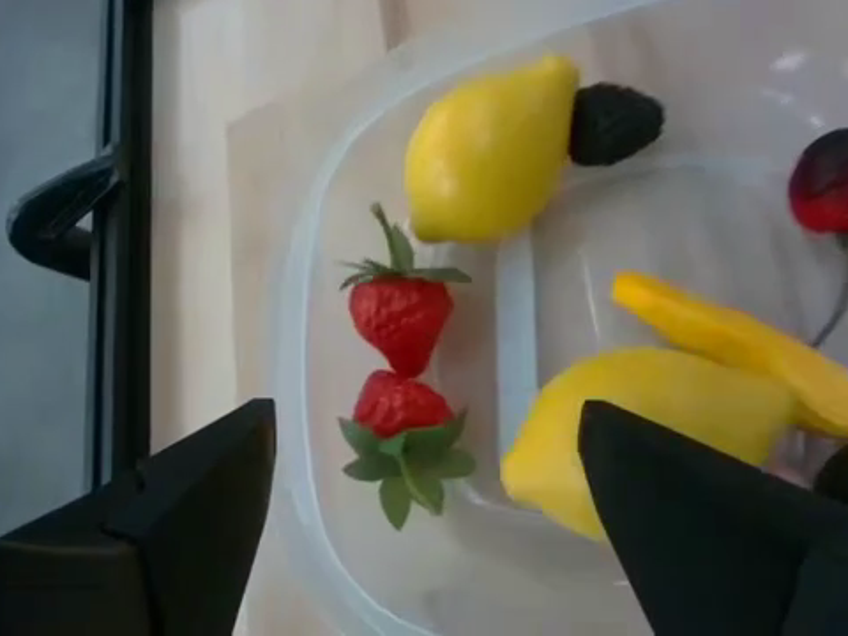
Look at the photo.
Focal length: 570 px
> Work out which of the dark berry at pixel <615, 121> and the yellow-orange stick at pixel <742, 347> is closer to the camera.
The yellow-orange stick
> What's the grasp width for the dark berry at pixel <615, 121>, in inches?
1.0 in
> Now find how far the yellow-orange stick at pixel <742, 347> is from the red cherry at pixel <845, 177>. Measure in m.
0.043 m
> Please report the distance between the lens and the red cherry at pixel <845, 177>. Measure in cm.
12.7 cm
